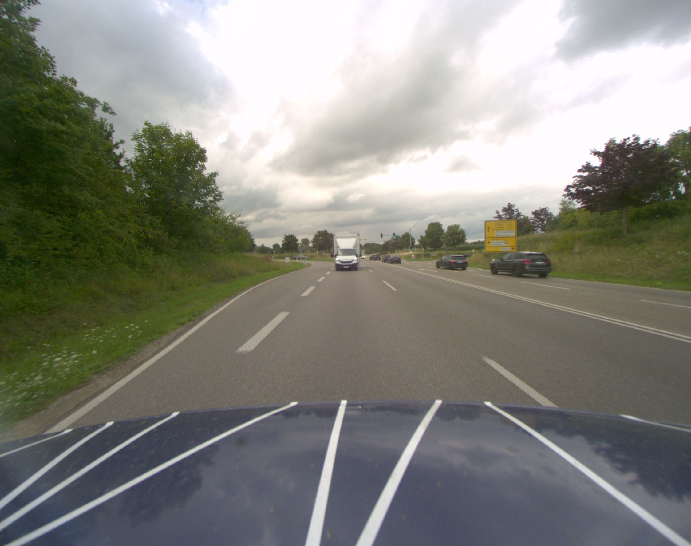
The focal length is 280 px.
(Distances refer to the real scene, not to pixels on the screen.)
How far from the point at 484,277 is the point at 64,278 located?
20.9 m

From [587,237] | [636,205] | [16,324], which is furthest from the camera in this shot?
[587,237]

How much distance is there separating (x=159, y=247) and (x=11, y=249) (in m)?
10.7

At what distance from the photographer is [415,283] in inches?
598

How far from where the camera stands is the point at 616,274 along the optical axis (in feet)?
57.2

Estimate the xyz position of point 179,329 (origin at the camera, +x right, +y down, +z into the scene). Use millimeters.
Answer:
(-3913, 1312, 6661)

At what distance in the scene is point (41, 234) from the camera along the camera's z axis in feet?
28.5

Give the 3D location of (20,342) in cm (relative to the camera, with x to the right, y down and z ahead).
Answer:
(-687, 147, 596)

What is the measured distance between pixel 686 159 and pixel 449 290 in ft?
95.3

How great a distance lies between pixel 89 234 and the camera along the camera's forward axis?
12.1m

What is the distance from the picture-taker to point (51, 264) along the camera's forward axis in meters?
8.46

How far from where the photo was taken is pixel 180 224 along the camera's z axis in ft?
69.6

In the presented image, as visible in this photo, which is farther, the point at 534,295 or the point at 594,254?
the point at 594,254

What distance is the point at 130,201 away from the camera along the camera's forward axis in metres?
15.5

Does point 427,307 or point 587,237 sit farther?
point 587,237

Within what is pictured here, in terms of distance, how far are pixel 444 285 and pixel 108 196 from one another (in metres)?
16.8

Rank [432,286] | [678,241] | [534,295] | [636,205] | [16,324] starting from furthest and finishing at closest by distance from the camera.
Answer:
[636,205] → [678,241] → [432,286] → [534,295] → [16,324]

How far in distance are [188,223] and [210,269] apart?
356cm

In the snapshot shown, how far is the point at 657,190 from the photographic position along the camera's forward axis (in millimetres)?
20836

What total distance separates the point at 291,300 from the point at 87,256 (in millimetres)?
8081

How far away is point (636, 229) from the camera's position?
2166cm

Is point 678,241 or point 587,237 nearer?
point 678,241

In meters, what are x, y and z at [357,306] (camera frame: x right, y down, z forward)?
(0.38, 1.04, 8.98)
